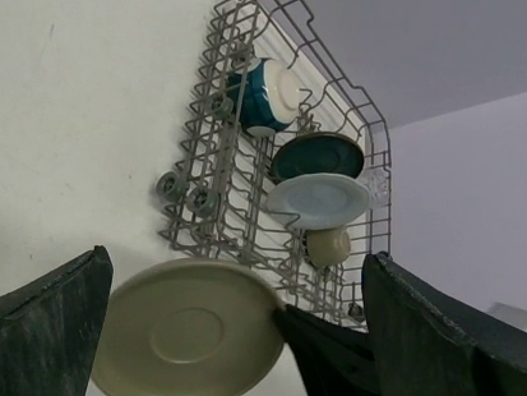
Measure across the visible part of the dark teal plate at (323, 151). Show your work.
Actual size ≈ 13.3 cm
Opposite edges: (273, 159), (362, 153)
Apparent size = √((362 - 273)² + (159 - 153)²) = 89 px
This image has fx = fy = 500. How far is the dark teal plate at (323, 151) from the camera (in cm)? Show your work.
Distance = focal length × actual size / apparent size = 500 × 13.3 / 89 = 74.7 cm
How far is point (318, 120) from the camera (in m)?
0.929
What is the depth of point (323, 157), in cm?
74.2
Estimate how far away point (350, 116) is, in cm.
106.2
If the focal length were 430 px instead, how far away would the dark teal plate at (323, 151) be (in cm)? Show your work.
Distance = focal length × actual size / apparent size = 430 × 13.3 / 89 = 64.3 cm
